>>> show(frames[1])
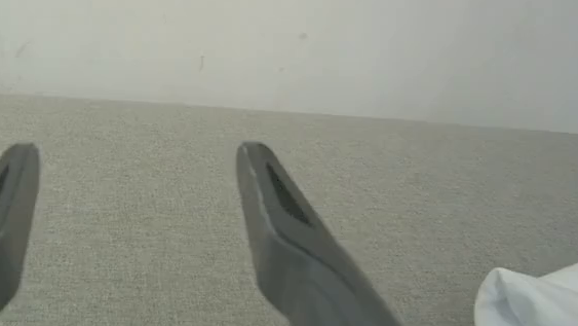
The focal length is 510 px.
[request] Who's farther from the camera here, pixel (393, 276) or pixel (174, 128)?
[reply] Pixel (174, 128).
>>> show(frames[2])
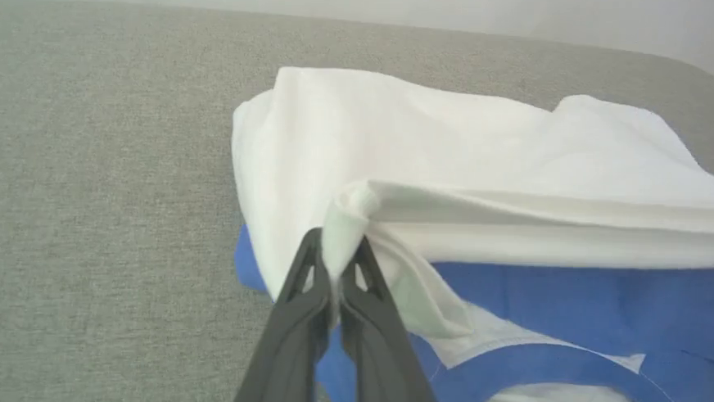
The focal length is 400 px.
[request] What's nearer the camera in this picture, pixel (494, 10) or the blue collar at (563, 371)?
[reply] The blue collar at (563, 371) is the nearer one.
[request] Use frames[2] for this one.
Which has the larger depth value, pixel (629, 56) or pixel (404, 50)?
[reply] Pixel (629, 56).
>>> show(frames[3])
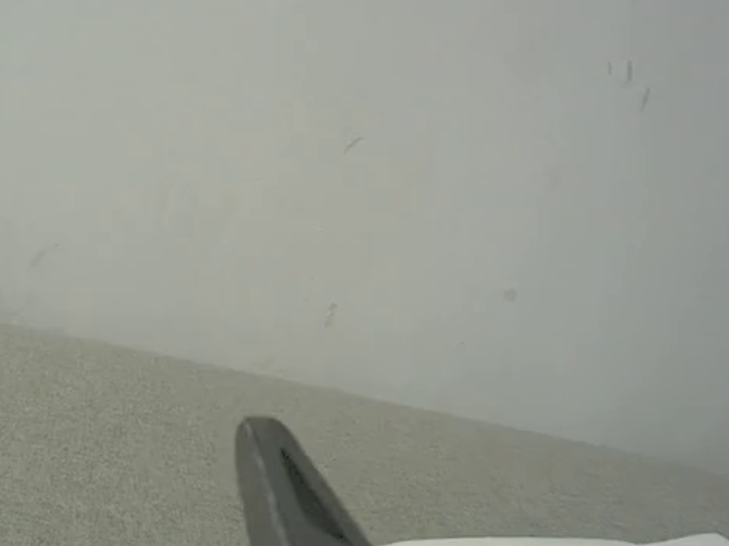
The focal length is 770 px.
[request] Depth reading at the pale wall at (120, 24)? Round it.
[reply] The pale wall at (120, 24) sits about 0.50 meters away.
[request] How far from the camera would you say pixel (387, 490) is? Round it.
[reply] 0.36 meters or so.
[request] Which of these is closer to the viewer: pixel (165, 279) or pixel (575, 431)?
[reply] That's pixel (165, 279).
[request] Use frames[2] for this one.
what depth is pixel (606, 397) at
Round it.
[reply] Around 0.20 meters.
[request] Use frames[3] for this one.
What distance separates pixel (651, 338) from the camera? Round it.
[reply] Maybe 0.68 meters.
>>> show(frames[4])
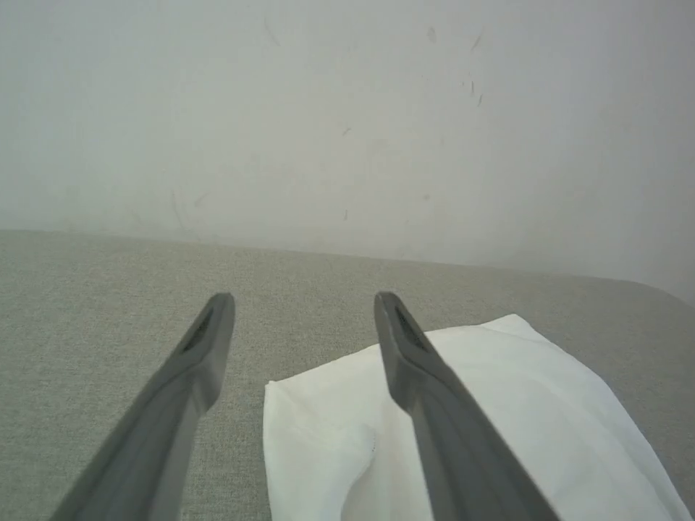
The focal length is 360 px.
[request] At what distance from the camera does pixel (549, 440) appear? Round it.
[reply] Looks like 0.27 meters.
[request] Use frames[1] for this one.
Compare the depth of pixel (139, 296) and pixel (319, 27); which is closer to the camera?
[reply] It's pixel (139, 296).
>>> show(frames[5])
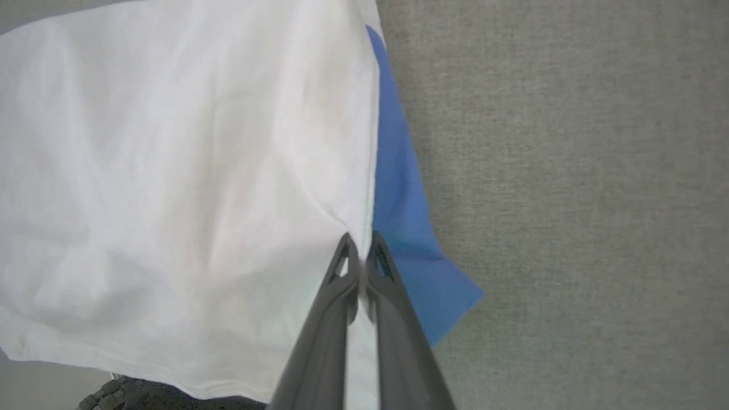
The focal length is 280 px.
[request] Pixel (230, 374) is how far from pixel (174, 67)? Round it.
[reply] ~0.17 meters
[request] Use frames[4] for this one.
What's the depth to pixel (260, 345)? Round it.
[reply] It's about 0.29 meters away.
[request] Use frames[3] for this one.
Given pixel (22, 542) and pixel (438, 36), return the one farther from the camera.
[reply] Probably pixel (438, 36).
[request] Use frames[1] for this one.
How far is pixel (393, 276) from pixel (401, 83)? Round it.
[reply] approx 0.46 meters
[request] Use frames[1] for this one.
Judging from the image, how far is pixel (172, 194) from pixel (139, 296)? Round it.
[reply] It's about 0.09 meters.
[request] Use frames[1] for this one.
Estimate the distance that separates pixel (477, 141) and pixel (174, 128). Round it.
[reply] roughly 0.30 meters
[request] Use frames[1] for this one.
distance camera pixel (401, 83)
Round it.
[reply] Estimated at 0.75 meters.
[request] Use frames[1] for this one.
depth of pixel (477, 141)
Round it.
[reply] Roughly 0.56 meters from the viewpoint.
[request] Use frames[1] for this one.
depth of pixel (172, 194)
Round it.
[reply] About 0.34 meters from the camera.
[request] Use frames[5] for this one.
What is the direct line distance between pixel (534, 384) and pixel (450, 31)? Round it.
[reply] It comes to 0.16 meters.
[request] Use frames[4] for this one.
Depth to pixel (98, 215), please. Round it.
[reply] 0.51 meters.
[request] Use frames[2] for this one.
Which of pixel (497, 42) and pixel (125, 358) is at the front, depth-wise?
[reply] Pixel (125, 358) is the nearer one.
